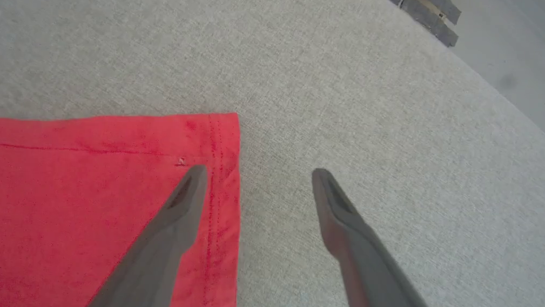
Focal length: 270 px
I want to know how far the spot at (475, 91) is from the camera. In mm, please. About 236 mm.
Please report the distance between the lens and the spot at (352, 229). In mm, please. It's 82 mm away.
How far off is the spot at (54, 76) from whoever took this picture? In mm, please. Its depth is about 139 mm.
